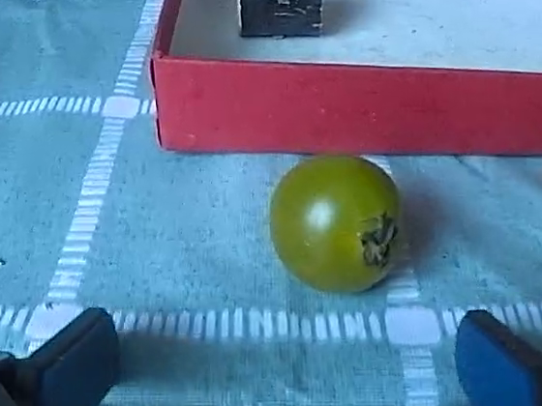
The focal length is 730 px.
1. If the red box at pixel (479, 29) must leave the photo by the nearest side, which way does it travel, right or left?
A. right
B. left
A
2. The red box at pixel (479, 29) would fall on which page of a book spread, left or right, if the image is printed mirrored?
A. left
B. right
A
